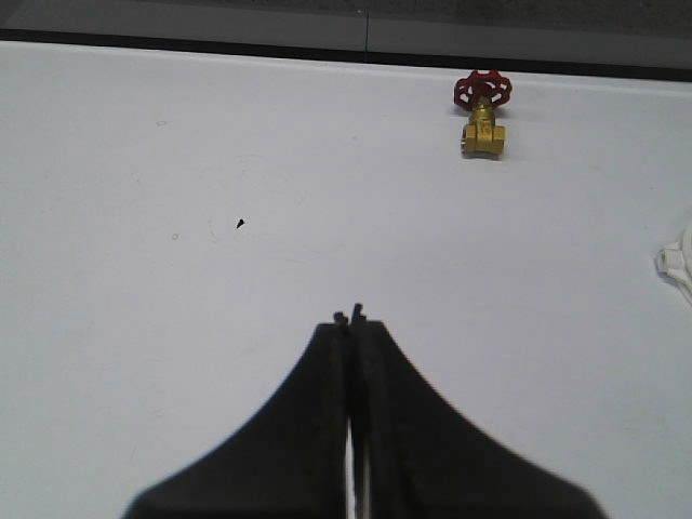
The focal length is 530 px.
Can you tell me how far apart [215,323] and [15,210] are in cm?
20.7

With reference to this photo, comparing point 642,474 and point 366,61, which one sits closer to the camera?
point 642,474

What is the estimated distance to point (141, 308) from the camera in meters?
0.380

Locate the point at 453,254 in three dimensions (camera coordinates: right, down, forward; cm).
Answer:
(8.3, 1.5, 41.1)

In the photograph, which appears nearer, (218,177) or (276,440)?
(276,440)

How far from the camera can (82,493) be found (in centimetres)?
30.5

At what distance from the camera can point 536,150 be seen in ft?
1.581

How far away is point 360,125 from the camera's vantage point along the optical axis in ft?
1.656

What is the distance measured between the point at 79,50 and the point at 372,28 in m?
0.317

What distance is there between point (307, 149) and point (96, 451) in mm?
288

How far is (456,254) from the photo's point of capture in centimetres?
41.1

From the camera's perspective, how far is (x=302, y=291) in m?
0.390

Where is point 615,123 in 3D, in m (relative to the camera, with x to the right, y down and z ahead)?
(0.253, -0.105, 0.504)

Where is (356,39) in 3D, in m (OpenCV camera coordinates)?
(0.010, -0.205, 0.557)

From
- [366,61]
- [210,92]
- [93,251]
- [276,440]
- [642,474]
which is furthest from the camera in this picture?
[366,61]

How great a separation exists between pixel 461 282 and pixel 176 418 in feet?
0.708

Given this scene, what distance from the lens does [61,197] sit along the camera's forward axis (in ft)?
1.463

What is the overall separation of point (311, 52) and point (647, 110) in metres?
0.341

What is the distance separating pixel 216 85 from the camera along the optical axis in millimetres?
541

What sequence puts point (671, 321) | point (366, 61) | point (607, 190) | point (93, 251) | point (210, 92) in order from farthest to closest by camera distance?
point (366, 61) → point (210, 92) → point (607, 190) → point (93, 251) → point (671, 321)

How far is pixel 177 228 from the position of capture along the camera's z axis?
16.77 inches

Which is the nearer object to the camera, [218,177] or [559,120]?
[218,177]

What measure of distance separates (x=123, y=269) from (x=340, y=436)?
0.365m
